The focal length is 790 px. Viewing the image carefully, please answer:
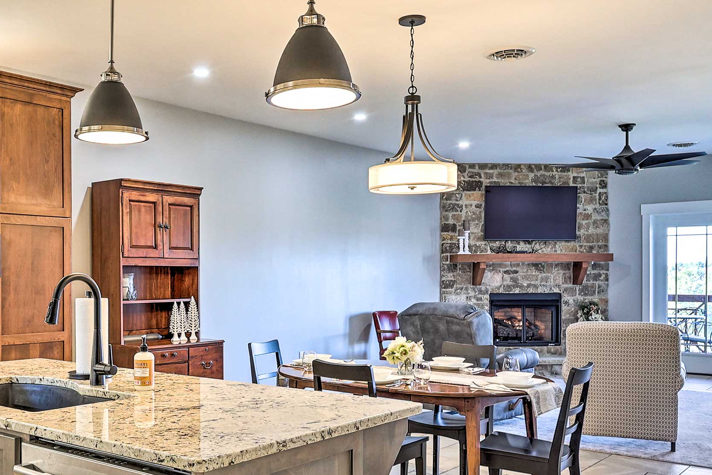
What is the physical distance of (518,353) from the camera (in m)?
9.34

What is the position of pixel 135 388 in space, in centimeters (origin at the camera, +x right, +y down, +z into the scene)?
(-76, 52, 262)

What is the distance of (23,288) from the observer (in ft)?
15.2

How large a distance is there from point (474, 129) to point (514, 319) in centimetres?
329

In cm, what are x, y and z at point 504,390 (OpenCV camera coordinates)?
(70, 75, 396)

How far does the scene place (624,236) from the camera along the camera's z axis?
35.7ft

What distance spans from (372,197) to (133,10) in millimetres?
5199

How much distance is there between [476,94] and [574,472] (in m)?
3.60

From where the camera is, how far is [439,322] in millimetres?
9254

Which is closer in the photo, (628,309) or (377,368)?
(377,368)

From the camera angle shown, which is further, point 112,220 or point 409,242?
point 409,242

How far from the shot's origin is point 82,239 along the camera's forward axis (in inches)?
227

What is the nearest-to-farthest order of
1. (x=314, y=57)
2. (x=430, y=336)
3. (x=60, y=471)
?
1. (x=60, y=471)
2. (x=314, y=57)
3. (x=430, y=336)

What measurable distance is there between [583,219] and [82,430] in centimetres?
974

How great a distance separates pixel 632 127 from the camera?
27.4 feet

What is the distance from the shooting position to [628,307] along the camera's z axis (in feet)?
35.3

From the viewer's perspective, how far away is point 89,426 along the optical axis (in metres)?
1.90

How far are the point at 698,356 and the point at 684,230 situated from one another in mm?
1570

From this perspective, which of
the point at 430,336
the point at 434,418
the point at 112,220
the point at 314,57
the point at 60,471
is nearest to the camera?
the point at 60,471

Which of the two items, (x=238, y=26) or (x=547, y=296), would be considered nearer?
(x=238, y=26)

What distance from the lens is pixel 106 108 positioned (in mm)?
3105

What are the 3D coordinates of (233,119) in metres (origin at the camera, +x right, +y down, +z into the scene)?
(-1.14, -1.06, 7.23)

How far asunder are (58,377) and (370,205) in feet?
21.5
